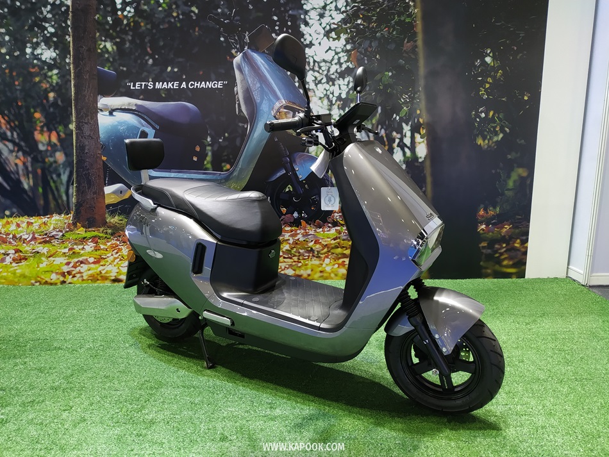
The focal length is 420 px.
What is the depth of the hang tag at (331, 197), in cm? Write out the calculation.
Opposite edges: (330, 186), (330, 210)
Actual size ~ 8.9 cm
Apparent size = 210 - 186 = 24 px
Distance = focal length * actual size / apparent size = 420 * 8.9 / 24 = 155.8 cm
